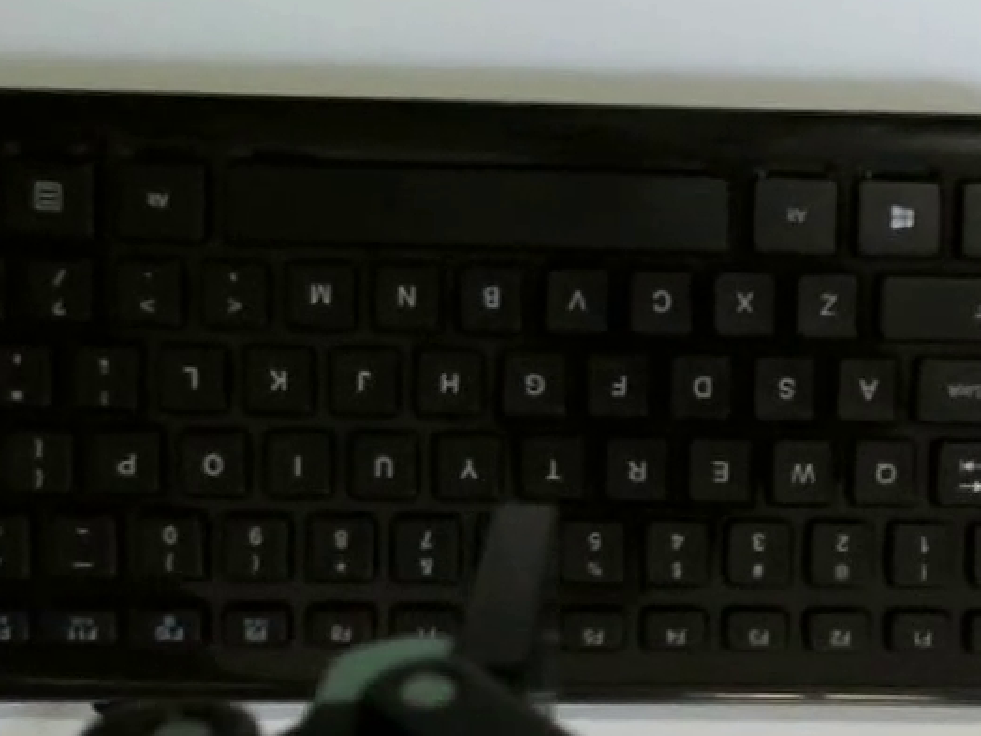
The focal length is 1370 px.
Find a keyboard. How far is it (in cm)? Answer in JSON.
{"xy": [14, 394], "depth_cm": 30.5}
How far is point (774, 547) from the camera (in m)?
0.32
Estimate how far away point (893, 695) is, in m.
0.32
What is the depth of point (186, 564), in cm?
31.0
